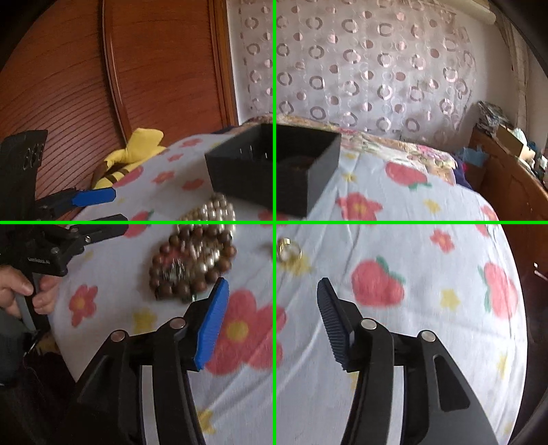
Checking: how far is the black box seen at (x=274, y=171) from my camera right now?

About 19.3 cm.

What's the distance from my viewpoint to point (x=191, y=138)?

About 45.4 cm from the camera.

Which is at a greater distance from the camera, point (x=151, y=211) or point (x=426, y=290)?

Farther: point (x=151, y=211)

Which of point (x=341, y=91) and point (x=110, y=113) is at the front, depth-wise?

That would be point (x=110, y=113).

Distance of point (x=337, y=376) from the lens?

Roughly 11.0 cm from the viewpoint.

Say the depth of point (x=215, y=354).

That's 12.6 cm.

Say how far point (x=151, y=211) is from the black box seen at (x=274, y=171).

Roughly 17.6 cm.

